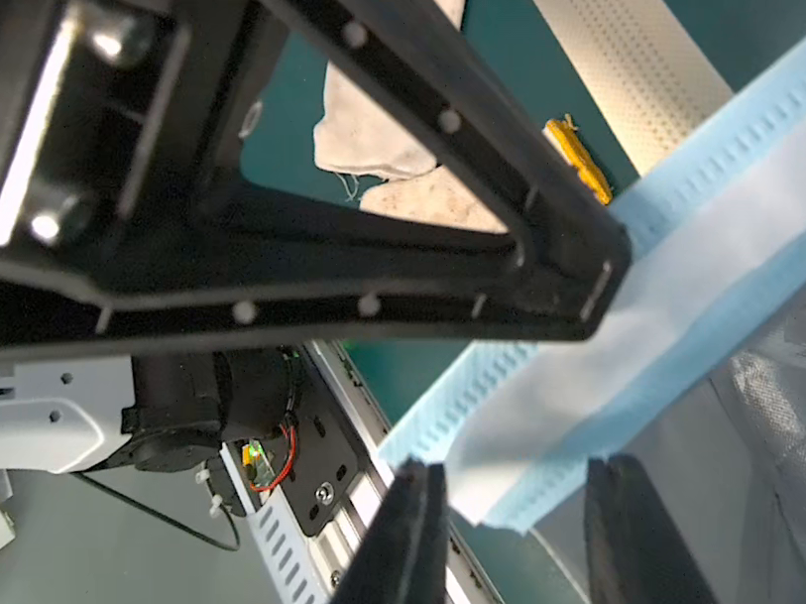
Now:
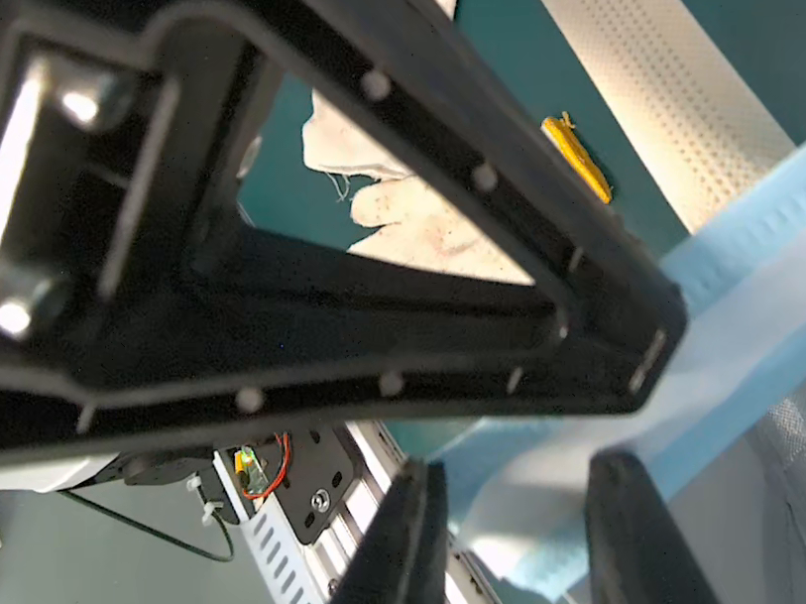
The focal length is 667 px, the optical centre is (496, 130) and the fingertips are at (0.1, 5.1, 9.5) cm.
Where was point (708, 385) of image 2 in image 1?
[659, 325]
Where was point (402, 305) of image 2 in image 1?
[380, 244]
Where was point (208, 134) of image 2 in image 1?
[213, 86]
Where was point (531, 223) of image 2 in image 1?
[492, 164]
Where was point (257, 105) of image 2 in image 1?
[258, 68]
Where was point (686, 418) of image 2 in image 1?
[642, 355]
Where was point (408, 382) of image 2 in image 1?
[384, 304]
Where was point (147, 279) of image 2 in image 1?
[159, 207]
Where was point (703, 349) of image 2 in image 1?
[651, 290]
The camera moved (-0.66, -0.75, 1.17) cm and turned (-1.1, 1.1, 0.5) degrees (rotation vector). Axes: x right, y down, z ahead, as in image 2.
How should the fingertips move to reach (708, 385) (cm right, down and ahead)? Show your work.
In image 1: (659, 325)
Lens distortion: small
Without the rotation = (659, 325) rotated by (1.1, -1.1, -0.5) degrees = (646, 309)
Shift in y = 309 − 385 = -76 px
Pixels from centre = 309 − 130 = 179 px
Depth = (focal length × move down − pixels from centre × move ahead) / shift = (667 × (-0.75) − 179 × 1.17) / (-76) = (-500.25 − 209.43) / (-76) = -709.68 / (-76) = 9.3 cm
Right of the camera ≈ 3.0 cm
Down from the camera ≈ 3.3 cm
From the fingertips = (right, down, depth) − fingertips = (3.0, 3.3, 9.3) − (0.1, 5.1, 9.5) = (2.9, -1.8, -0.2) cm
Is that point where the fingertips would close? maybe
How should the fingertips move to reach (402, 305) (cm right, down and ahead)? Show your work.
In image 1: (380, 244)
Lens distortion: small
Without the rotation = (380, 244) rotated by (1.1, -1.1, -0.5) degrees = (368, 232)
Shift in y = 232 − 305 = -73 px
Pixels from centre = 232 − 130 = 102 px
Depth = (focal length × move down − pixels from centre × move ahead) / shift = (667 × (-0.75) − 102 × 1.17) / (-73) = (-500.25 − 119.34) / (-73) = -619.59 / (-73) = 8.5 cm
Right of the camera = (x − centre x) × depth / focal length = (402 − 496) × 8.5 / 667 = -1.2 cm
Down from the camera = (y − centre y) × depth / focal length = (305 − 130) × 8.5 / 667 = 2.2 cm
From the fingertips = (right, down, depth) − fingertips = (-1.2, 2.2, 8.5) − (0.1, 5.1, 9.5) = (-1.3, -2.9, -1.0) cm
Is that point where the fingertips would close? no
